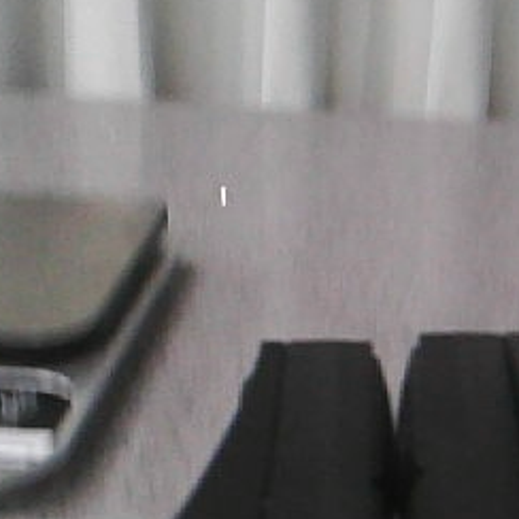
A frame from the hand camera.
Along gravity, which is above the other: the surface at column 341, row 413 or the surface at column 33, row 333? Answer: Of the surface at column 341, row 413 and the surface at column 33, row 333, the surface at column 341, row 413 is higher.
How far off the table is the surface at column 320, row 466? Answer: Relative to the table, the height of the surface at column 320, row 466 is 16.9 cm.
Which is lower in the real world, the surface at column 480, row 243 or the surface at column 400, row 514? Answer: Of the surface at column 480, row 243 and the surface at column 400, row 514, the surface at column 480, row 243 is lower.
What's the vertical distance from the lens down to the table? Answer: The camera is 22.0 cm above the table.
